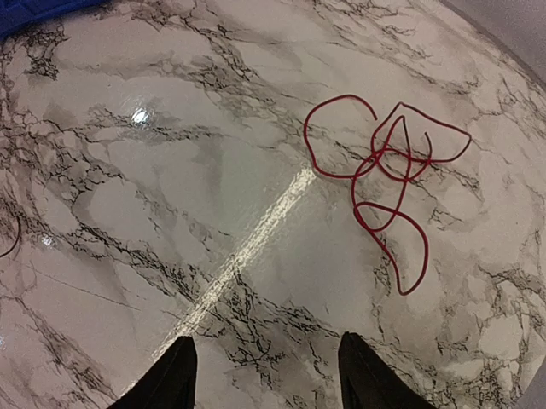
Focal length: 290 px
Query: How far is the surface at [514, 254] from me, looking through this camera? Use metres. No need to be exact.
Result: roughly 0.18 metres
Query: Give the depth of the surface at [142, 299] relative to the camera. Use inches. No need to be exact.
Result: roughly 7 inches
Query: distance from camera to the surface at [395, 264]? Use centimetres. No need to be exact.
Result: roughly 19 centimetres
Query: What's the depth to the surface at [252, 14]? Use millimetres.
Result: roughly 229 millimetres
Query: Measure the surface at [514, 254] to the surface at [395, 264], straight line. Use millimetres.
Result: roughly 118 millimetres
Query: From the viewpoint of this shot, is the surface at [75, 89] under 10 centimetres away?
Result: no
